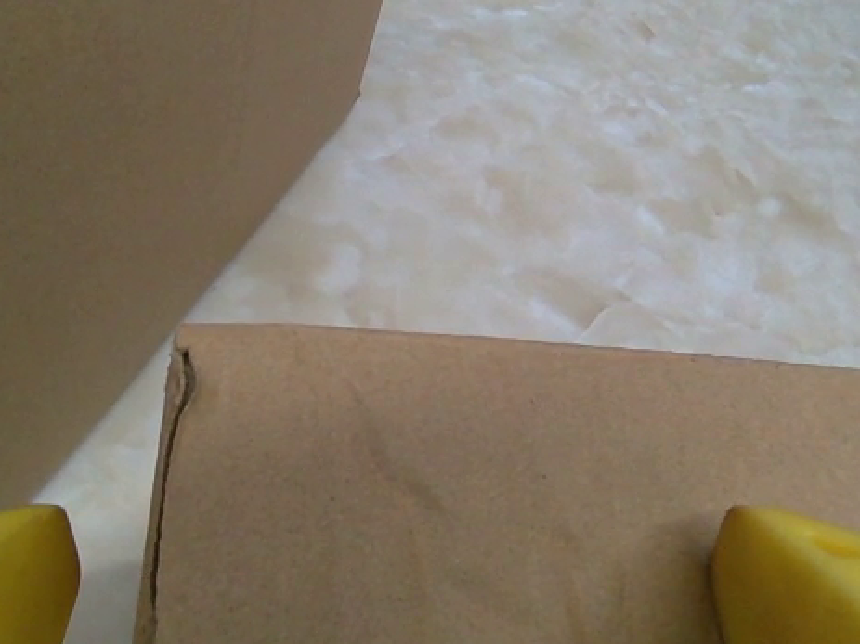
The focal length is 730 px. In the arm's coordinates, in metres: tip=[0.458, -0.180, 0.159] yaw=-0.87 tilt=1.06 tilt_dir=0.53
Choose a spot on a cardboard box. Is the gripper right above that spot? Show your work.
Cardboard box: pixel (91, 38)
Spot straight below the gripper: (393, 547)
Error right in the picture ≈ -0.054 m
Error up in the picture ≈ 0.079 m
Picture right, in the arm's axes = (cos(yaw), sin(yaw)) = (cos(-0.87), sin(-0.87)) = (0.645, -0.764)
Picture up, in the arm's axes = (-sin(yaw), cos(yaw)) = (0.764, 0.645)
Move = error right × picture right + error up × picture up = -0.054 × (0.645, -0.764) + 0.079 × (0.764, 0.645) = (0.026, 0.092) m
Target = tip + move = (0.458, -0.180) + (0.026, 0.092) = (0.484, -0.088) m
Distance to move = √(0.026² + 0.092²) = 0.096 m
Lined up (within 0.02 m)? 0.096 ≥ 0.02, so no
